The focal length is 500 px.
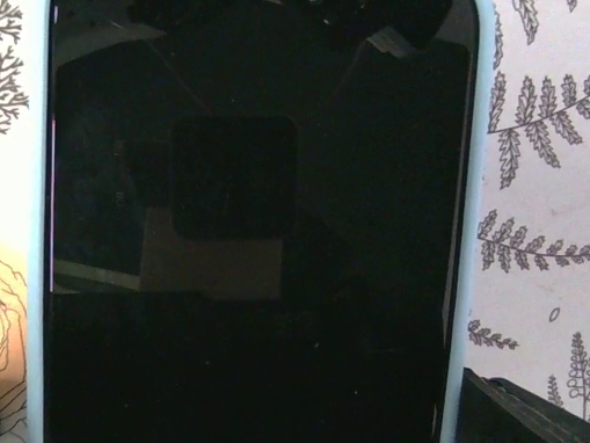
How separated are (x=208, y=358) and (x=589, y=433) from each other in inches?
2.33

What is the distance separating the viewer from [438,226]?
96mm

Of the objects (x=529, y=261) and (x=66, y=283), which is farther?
(x=529, y=261)

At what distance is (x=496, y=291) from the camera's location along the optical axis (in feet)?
0.347

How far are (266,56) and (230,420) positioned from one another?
67 mm

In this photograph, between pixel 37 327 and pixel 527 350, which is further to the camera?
pixel 527 350

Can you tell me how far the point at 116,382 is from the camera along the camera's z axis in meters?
0.088

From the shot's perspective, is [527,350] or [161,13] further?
[527,350]

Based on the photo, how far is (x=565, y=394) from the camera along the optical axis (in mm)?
111

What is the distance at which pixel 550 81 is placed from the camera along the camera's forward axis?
0.340 feet

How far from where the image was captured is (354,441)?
0.097 m

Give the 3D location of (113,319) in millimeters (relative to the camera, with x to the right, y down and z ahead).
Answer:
(-33, 18, 87)

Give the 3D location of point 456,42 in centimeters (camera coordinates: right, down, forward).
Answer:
(2.8, -3.2, 9.4)

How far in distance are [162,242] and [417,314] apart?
4.9cm

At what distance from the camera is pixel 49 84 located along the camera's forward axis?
0.083 metres

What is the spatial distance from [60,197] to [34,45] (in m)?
0.028

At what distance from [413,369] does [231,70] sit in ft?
0.213

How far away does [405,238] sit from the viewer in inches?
3.75

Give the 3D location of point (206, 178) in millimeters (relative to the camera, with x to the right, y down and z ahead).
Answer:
(-16, -8, 88)

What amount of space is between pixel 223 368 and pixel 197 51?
0.057 meters

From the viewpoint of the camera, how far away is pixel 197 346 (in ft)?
0.295
